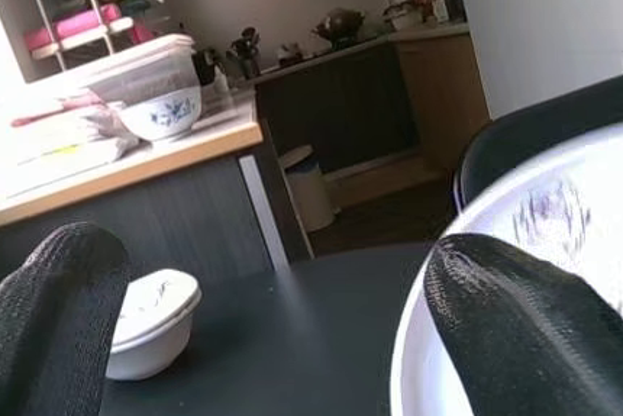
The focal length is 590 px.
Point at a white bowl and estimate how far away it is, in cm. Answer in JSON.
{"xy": [168, 115], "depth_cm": 79.3}
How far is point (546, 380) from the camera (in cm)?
6.8
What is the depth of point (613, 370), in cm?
6.2
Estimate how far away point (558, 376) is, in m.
0.067
